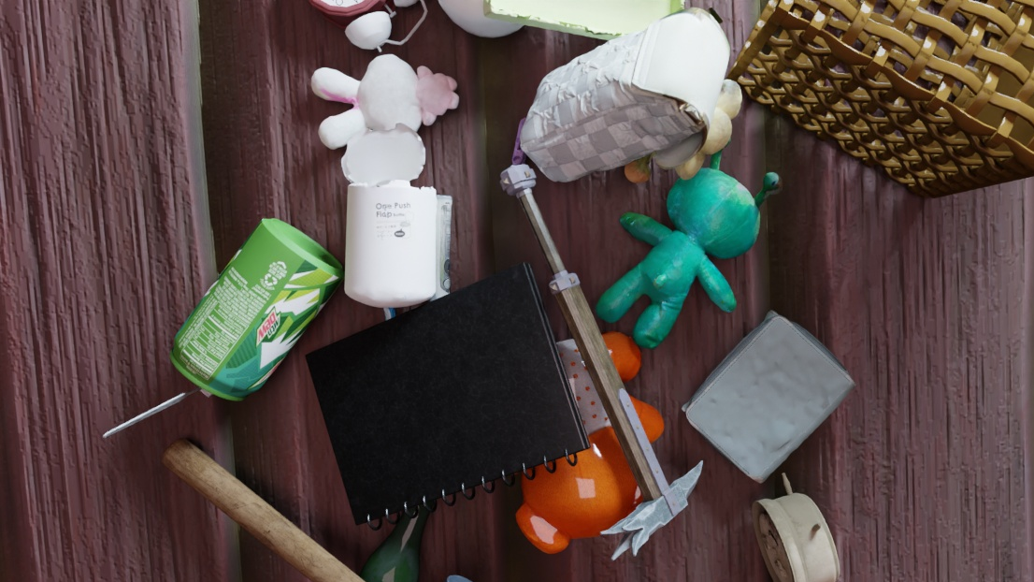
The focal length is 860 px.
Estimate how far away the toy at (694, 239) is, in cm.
74.3
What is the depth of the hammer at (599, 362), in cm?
70.6
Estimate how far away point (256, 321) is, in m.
0.70
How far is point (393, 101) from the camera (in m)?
0.73
